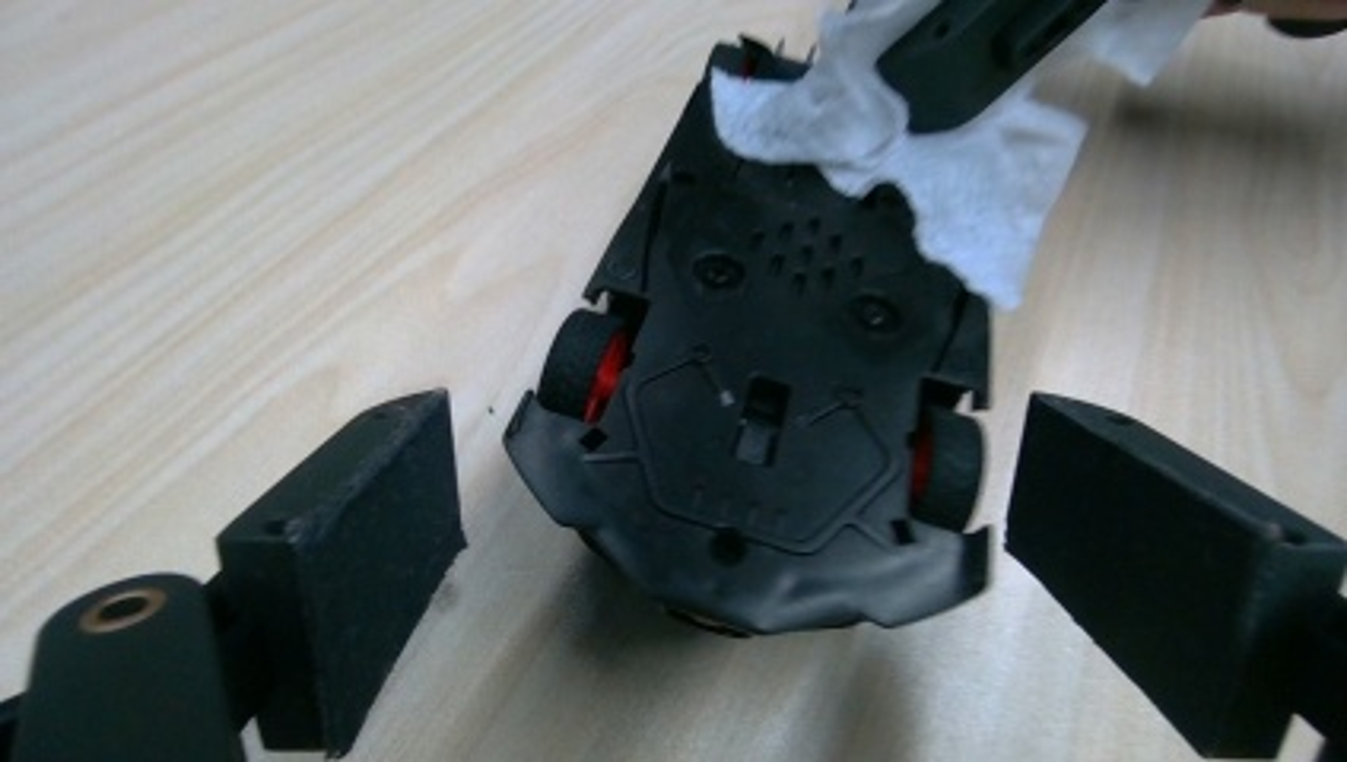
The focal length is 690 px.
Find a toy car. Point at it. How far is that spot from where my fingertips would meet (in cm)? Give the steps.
Where the fingertips would meet: at (735, 420), depth ~ 11.2 cm
Toy car: at (741, 436), depth ~ 8.6 cm
Forward = object depth - fingertip depth = 8.6 - 11.2 = -2.6 cm
Right of the fingertips ~ -0.2 cm
Down from the fingertips ~ 0.0 cm
Total distance = sqrt(forward**2 + right**2 + down**2) = sqrt((-2.6)**2 + (-0.2)**2 + 0.0**2) = 2.6 cm
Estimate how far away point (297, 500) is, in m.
0.07
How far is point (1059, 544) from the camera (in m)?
0.09
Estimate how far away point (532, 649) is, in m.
0.11
